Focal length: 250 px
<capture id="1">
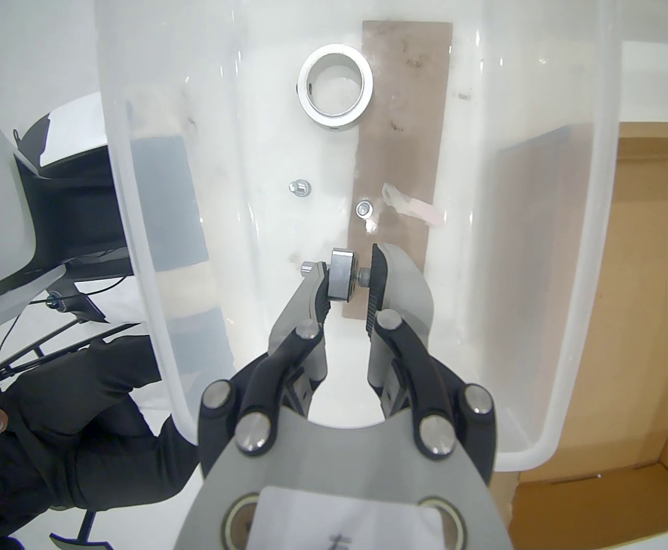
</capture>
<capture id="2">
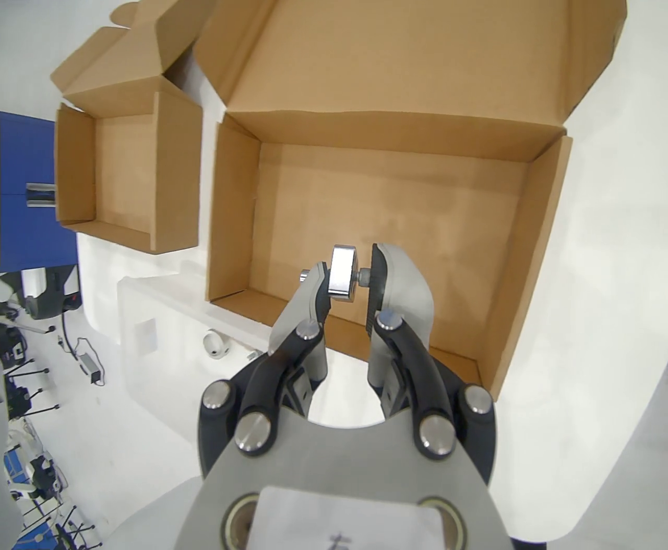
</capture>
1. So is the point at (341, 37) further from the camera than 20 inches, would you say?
no
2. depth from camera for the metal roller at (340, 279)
Estimated at 4.7 inches.
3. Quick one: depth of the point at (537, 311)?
I'd estimate 9.5 inches.
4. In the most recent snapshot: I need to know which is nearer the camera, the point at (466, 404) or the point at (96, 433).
The point at (466, 404) is closer.
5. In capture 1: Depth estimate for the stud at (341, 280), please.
4.7 inches or so.
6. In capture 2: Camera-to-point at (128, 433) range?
Estimated at 81.4 inches.
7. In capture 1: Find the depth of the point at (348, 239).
It's about 7.7 inches away.
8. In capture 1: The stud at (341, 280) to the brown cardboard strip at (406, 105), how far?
About 5.3 inches apart.
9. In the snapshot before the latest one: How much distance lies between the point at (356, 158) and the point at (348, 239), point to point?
Looks like 2.4 inches.
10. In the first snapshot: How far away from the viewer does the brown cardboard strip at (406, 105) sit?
6.7 inches.
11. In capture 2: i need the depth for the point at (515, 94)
Roughly 6.8 inches from the viewpoint.
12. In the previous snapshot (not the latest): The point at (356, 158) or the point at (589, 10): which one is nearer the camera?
It looks like the point at (589, 10) is nearer.
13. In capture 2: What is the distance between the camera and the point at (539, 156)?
It's roughly 8.2 inches from the lens.
